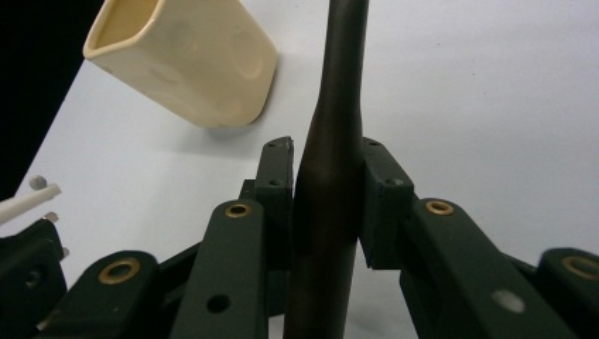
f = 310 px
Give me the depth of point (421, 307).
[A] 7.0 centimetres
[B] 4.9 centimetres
[A]
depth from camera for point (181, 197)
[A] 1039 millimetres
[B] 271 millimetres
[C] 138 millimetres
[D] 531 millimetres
[B]
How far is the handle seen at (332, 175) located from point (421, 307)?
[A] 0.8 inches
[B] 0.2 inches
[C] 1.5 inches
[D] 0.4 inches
[C]
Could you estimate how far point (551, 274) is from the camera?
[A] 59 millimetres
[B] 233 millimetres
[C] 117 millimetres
[A]
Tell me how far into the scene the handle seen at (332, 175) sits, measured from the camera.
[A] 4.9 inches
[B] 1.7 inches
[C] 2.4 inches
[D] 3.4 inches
[D]
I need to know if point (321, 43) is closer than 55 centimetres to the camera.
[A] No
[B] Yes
[B]
